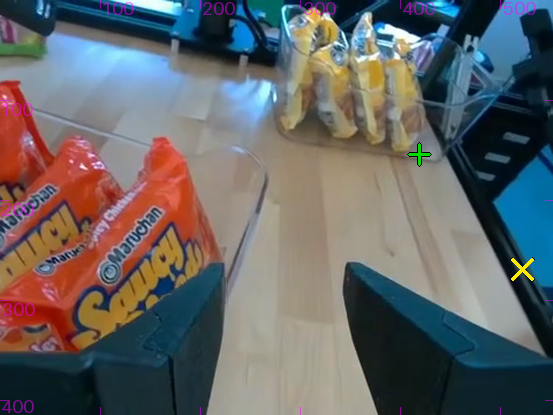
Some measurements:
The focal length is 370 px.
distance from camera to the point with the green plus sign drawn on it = 20.2 in.
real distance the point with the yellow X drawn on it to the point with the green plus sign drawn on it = 7.5 in.
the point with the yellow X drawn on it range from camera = 15.4 in.
